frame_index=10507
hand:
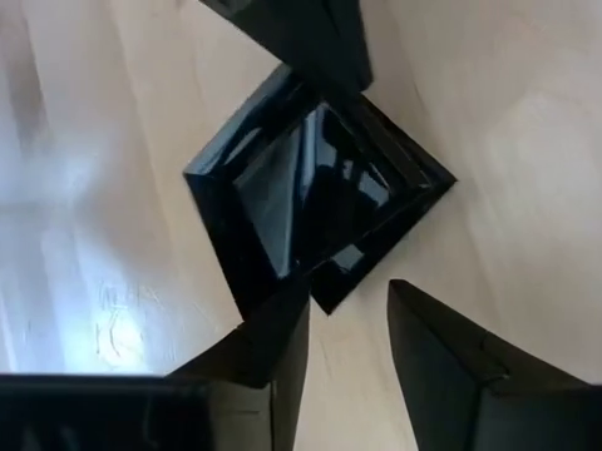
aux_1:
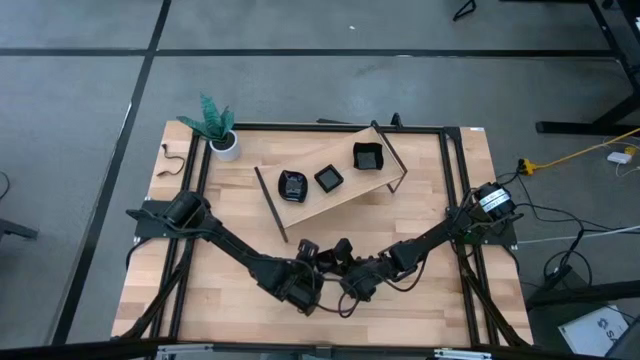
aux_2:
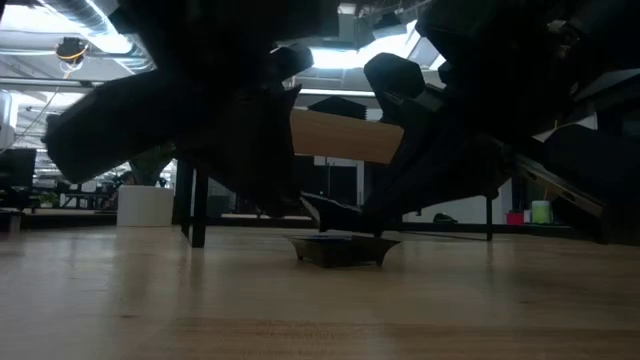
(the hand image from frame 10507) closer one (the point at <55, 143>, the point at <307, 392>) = The point at <307, 392>
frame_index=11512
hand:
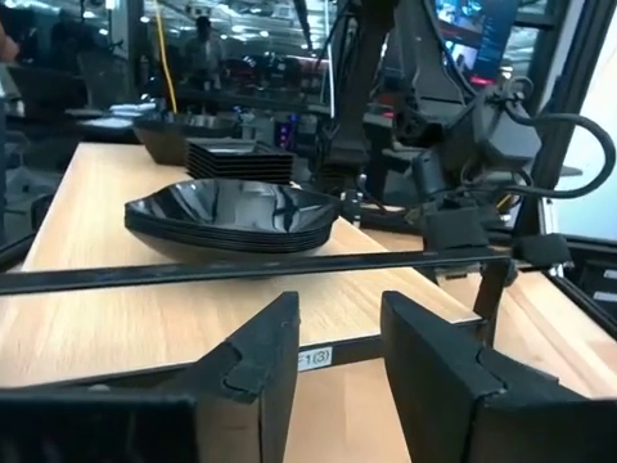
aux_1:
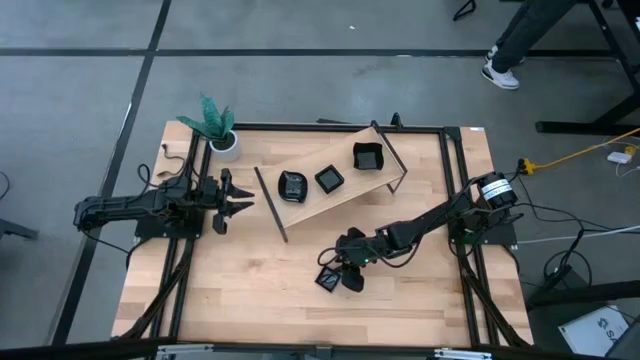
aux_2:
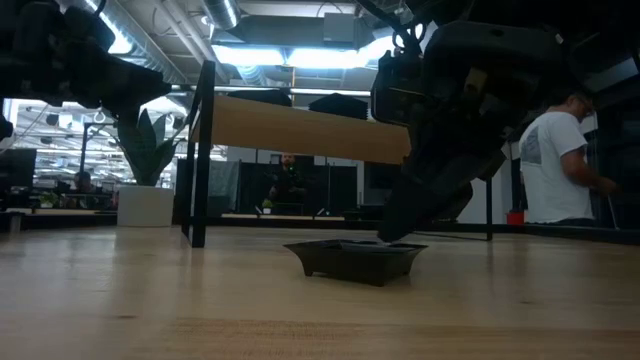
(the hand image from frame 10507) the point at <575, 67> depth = 0.108 m
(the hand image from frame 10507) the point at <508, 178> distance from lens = 0.119 m
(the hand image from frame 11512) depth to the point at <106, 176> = 0.351 m
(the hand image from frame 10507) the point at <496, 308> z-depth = 0.122 m
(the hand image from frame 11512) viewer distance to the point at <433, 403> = 0.072 m
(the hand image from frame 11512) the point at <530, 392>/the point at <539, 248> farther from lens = The point at <539, 248>
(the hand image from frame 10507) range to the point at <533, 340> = 0.116 m
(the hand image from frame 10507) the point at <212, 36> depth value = 0.188 m
